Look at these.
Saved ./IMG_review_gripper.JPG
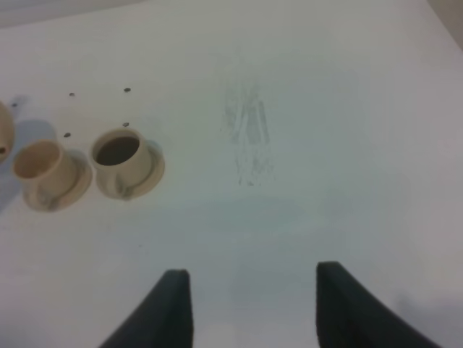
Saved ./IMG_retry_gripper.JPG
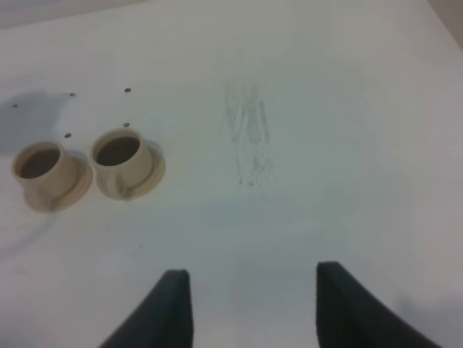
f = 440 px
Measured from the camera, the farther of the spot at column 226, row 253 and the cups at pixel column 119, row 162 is the cups at pixel column 119, row 162.
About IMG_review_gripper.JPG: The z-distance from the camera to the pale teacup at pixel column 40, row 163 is 18.6 in.
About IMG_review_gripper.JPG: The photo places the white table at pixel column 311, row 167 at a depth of 17.8 in.
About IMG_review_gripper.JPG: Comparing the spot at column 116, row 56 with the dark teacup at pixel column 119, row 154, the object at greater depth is the spot at column 116, row 56.
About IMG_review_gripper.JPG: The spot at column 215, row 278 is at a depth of 15.2 in.
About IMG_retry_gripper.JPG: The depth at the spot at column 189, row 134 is 19.9 in.
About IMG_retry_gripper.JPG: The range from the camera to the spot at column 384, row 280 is 14.4 in.
